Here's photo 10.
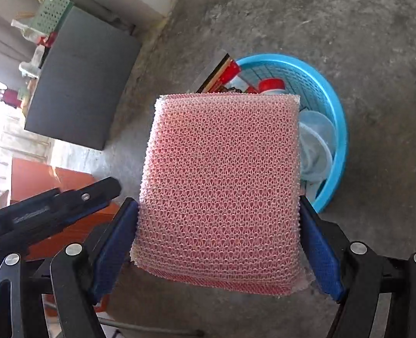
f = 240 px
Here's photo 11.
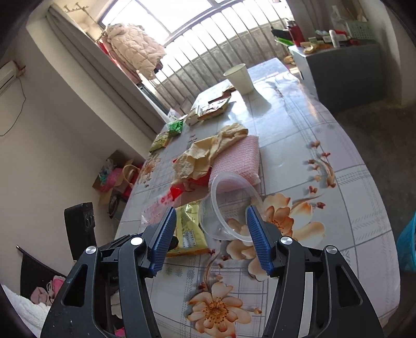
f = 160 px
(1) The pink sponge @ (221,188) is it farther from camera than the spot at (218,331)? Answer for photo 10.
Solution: No
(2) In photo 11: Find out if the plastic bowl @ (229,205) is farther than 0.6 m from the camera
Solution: No
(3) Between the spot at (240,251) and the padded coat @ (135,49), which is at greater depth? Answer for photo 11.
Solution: The padded coat @ (135,49)
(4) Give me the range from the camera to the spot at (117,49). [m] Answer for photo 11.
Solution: 1.155 m
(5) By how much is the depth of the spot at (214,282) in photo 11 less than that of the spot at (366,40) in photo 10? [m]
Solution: 0.209 m
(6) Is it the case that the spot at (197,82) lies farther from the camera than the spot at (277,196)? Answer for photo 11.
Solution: Yes
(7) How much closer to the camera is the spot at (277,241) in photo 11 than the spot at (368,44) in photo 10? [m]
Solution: 0.309 m
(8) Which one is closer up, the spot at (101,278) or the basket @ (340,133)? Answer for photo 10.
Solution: The spot at (101,278)
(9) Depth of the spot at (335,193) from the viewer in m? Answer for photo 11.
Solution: 0.155 m
